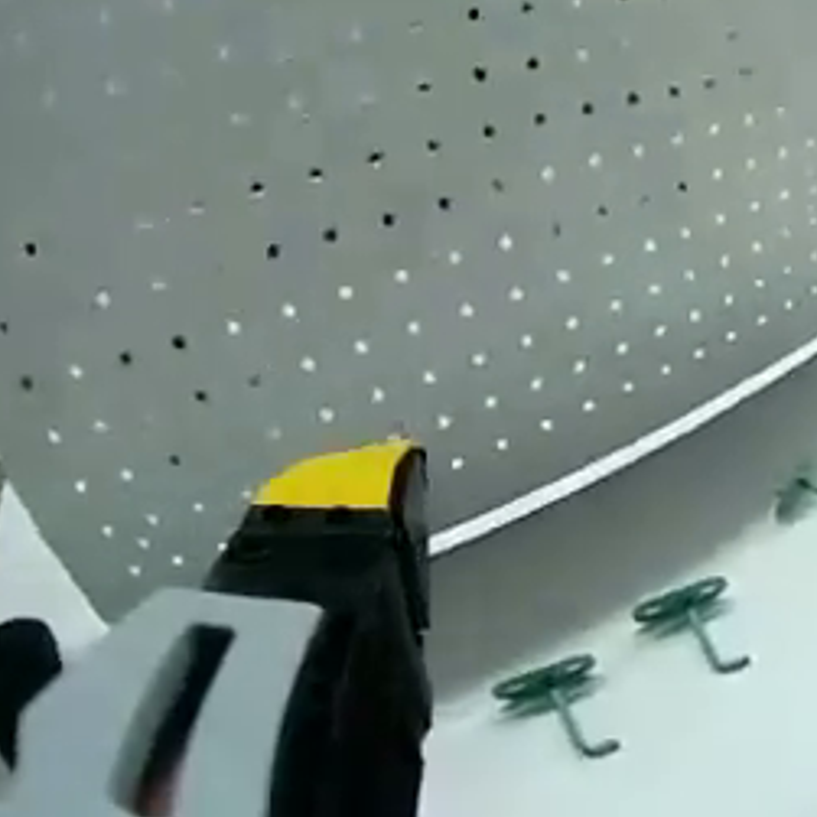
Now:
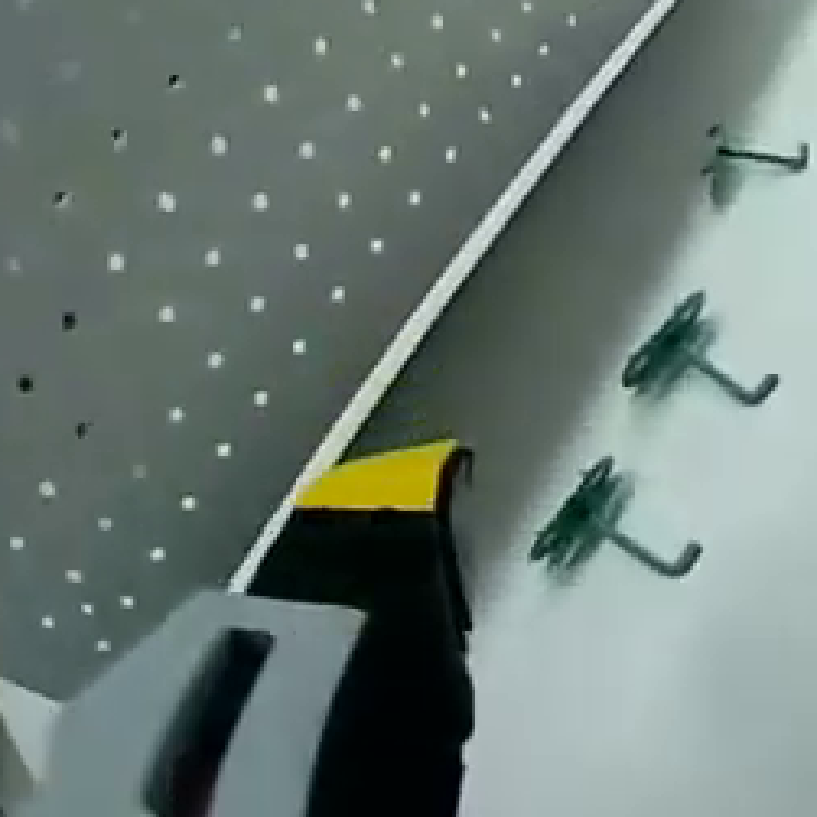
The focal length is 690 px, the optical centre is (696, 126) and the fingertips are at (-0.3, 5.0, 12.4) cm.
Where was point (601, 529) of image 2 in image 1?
[557, 703]
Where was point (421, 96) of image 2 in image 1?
[582, 354]
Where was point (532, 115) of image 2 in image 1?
[668, 401]
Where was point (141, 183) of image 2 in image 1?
[348, 327]
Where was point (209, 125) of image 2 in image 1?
[413, 312]
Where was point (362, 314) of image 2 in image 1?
[467, 487]
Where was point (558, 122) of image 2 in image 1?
[690, 412]
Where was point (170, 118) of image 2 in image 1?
[386, 296]
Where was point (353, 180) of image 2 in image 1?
[504, 392]
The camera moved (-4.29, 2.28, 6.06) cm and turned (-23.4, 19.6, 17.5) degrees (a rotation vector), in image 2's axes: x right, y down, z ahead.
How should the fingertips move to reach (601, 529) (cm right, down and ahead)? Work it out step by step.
Same point in image 1: (557, 703)
Lens distortion: too large to triangulate
Depth ≈ 19.5 cm
Right of the camera ≈ -3.1 cm
Down from the camera ≈ 13.1 cm
From the fingertips = (right, down, depth) - fingertips = (-3.1, 13.1, 19.5) - (-0.3, 5.0, 12.4) = (-2.8, 8.1, 7.1) cm
If I closed now, would that point be between the fingertips? no
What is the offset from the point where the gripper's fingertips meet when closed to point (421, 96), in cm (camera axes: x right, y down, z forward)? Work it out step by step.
Same point in image 1: (582, 354)
Lens distortion: too large to triangulate
Depth ≈ 26.0 cm
Right of the camera ≈ -11.0 cm
Down from the camera ≈ -1.2 cm
From the fingertips = (right, down, depth) - fingertips = (-11.0, -1.2, 26.0) - (-0.3, 5.0, 12.4) = (-10.7, -6.2, 13.6) cm
If I closed now, would that point be between the fingertips? no
